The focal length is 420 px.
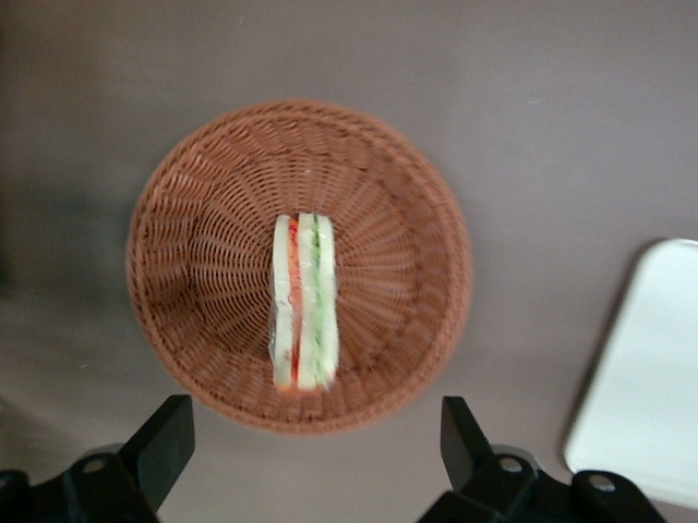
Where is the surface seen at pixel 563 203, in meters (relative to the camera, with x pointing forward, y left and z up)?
(0.390, -0.196, 0.059)

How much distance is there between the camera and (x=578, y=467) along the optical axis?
0.44 m

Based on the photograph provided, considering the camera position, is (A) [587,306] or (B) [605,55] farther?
(A) [587,306]

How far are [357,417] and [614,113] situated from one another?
1.165 feet

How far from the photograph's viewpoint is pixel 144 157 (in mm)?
392

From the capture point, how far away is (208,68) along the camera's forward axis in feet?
1.23

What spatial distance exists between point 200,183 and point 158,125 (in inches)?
2.83

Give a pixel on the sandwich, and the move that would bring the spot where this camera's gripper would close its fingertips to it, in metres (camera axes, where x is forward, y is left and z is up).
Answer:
(303, 302), offset (0.167, 0.025, 0.025)

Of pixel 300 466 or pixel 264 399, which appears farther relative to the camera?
pixel 300 466

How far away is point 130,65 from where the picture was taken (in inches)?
14.77

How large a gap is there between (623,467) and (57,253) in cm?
62.0

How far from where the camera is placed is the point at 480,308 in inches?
16.33

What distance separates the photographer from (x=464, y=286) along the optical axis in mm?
353

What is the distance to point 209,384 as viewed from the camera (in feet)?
1.28

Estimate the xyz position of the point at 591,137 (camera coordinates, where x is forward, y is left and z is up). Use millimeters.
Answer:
(376, -214, 116)

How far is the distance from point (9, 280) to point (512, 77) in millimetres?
520

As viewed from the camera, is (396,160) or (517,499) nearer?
(517,499)

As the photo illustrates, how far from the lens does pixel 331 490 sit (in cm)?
46.5
